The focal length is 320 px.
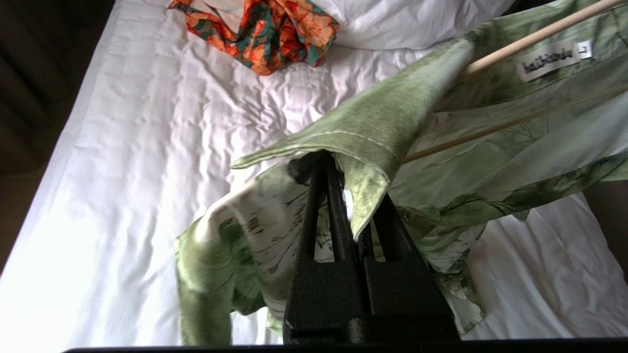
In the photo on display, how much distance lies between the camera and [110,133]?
645 mm

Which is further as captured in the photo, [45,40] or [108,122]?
[45,40]

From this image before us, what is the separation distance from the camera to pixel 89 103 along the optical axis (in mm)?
677

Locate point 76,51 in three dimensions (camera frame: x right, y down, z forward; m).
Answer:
(-1.097, -0.596, 1.446)

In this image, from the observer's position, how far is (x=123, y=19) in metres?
0.81

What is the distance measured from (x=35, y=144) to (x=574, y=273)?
1731mm

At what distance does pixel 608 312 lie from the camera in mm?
579

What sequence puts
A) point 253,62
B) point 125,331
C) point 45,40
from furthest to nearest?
point 45,40
point 253,62
point 125,331

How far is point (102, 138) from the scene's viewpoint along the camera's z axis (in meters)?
0.64

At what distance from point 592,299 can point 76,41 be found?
204.8 cm

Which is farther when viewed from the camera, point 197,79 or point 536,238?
point 197,79

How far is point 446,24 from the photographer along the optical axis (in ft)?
2.78

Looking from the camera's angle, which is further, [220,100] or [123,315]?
[220,100]

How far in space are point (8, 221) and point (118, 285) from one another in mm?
931

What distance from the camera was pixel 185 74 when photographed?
2.443 ft

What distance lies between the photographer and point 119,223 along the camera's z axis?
1.836 feet

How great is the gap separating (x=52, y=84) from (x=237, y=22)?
0.99 meters

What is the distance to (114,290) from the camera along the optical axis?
0.51 m

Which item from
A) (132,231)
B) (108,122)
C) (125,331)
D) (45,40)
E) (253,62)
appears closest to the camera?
(125,331)

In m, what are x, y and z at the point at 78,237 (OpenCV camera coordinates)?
(-0.405, 0.099, 0.538)

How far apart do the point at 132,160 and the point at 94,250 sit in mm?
183

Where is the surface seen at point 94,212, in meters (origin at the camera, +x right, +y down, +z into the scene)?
(-0.394, 0.058, 0.562)

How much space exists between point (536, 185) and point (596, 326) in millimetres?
545
